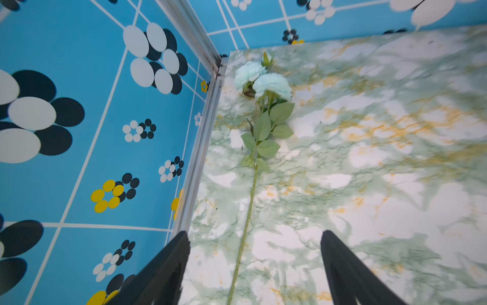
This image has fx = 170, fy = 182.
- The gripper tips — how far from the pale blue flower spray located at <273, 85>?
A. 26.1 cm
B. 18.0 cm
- A
